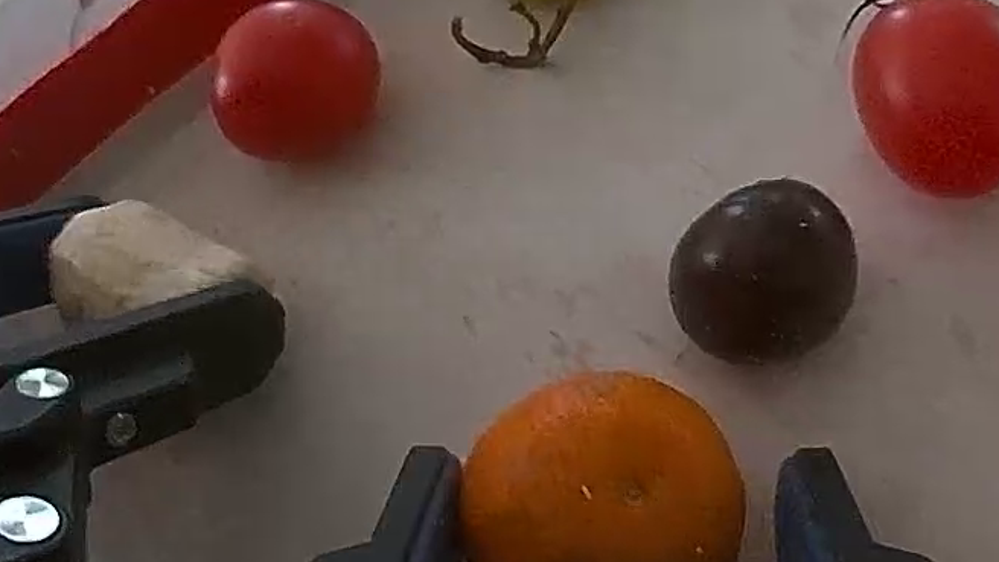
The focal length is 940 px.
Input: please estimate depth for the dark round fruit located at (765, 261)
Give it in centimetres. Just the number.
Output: 12.6
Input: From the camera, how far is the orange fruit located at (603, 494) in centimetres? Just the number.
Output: 10.3
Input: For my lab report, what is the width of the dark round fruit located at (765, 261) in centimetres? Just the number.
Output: 2.7
